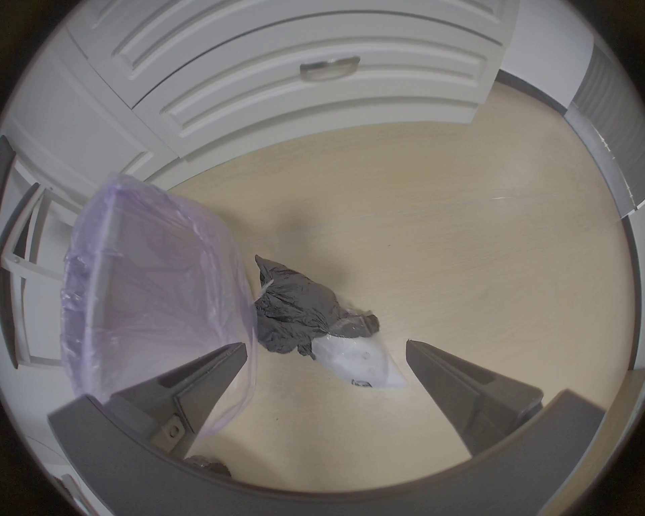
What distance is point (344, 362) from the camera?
0.172 m

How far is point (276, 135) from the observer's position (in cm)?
35.6

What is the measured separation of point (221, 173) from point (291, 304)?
1.363 ft

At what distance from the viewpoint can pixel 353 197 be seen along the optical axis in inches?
12.16

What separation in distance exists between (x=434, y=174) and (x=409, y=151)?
0.077 meters

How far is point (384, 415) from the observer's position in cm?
20.3

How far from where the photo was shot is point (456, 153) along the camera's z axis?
30.7cm

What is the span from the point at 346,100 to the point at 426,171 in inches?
8.67

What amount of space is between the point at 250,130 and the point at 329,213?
0.906 feet

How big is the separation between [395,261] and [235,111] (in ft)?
1.398

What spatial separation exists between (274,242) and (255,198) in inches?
4.77

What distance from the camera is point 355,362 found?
170mm

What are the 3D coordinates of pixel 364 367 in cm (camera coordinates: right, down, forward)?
(4.5, 11.7, 16.7)

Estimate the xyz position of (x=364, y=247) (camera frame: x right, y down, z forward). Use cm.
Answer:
(6.9, -1.9, 28.0)

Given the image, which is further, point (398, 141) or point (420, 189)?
point (398, 141)

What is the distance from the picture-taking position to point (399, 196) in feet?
0.970

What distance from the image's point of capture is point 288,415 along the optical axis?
0.222 meters

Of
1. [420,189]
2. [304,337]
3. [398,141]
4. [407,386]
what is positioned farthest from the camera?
[398,141]

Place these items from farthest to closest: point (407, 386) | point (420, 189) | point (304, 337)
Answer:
point (420, 189)
point (407, 386)
point (304, 337)

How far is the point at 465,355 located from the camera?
0.677 ft

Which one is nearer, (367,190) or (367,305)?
(367,305)

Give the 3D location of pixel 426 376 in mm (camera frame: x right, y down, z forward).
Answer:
(51, 58, 68)

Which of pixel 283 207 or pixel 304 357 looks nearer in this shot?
pixel 304 357
